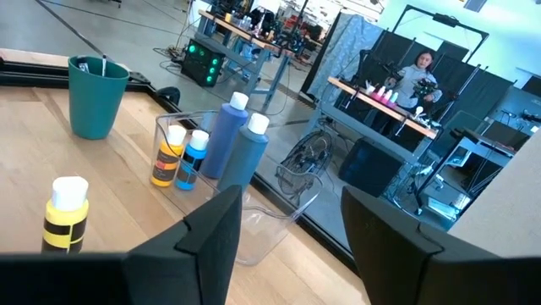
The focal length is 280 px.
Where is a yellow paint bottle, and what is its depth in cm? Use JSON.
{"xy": [172, 147], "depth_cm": 41.5}
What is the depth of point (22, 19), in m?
3.00
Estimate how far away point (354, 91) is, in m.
2.89
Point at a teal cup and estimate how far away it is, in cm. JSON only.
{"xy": [96, 90], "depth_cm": 42.6}
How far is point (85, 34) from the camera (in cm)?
338.1
